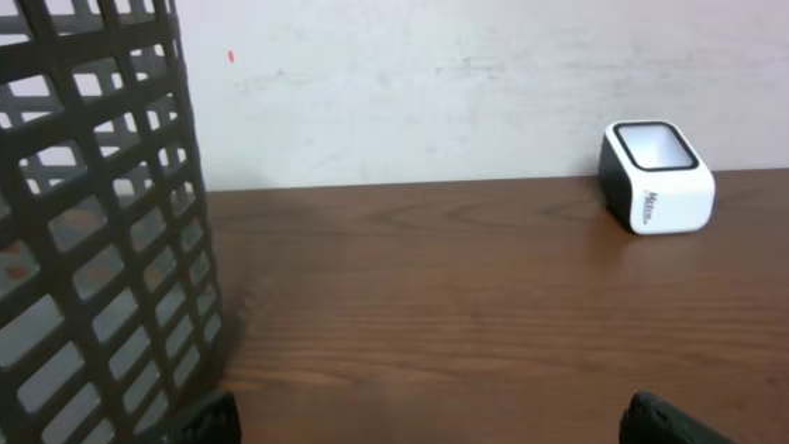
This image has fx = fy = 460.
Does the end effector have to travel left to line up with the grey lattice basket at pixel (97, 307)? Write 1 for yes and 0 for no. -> 1
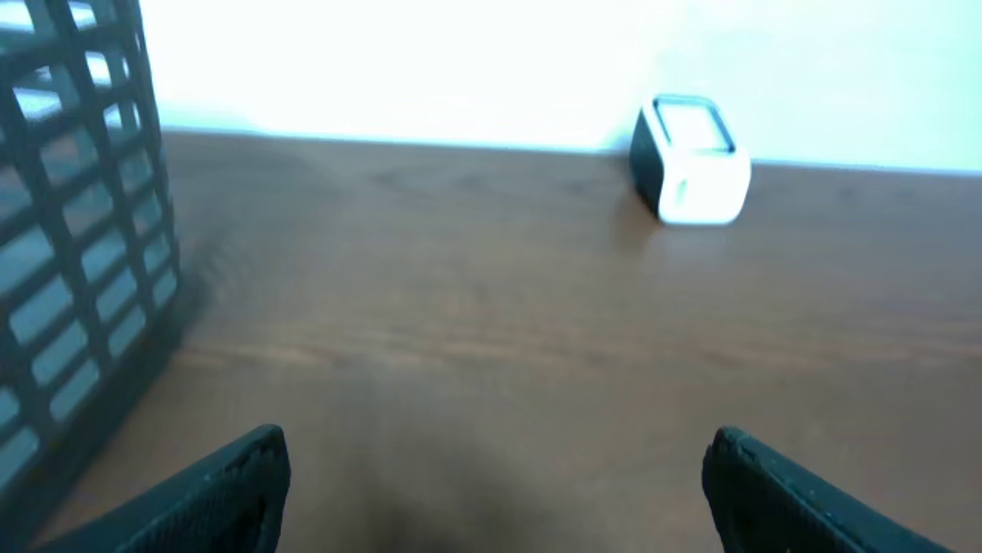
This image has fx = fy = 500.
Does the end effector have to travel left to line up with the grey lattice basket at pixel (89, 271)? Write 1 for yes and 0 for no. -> 1
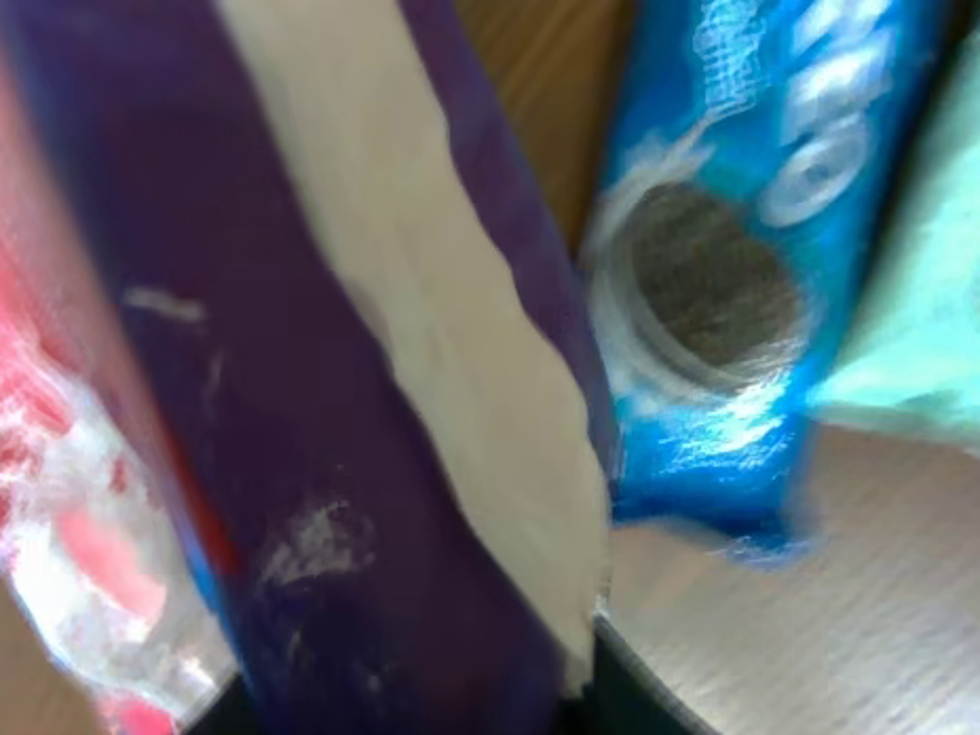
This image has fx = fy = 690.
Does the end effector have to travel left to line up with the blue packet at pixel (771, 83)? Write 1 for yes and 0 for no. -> 0
